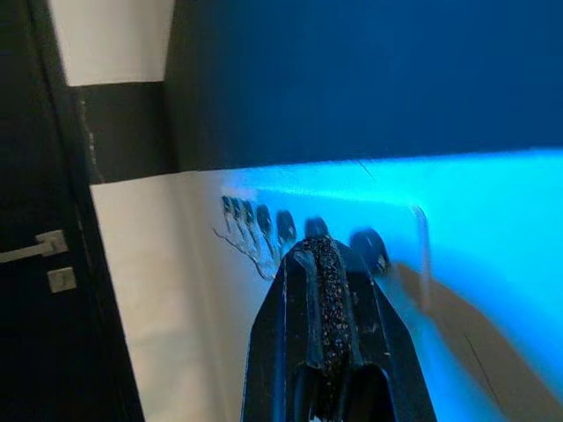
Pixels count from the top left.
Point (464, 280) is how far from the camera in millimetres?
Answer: 94 mm
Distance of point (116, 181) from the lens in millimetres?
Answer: 854 mm
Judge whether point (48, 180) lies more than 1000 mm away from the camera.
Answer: no
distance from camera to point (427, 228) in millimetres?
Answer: 103 mm
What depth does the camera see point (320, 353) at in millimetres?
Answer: 67 mm
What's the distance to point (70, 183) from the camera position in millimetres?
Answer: 838 mm
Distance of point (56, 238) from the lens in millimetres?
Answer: 843 mm
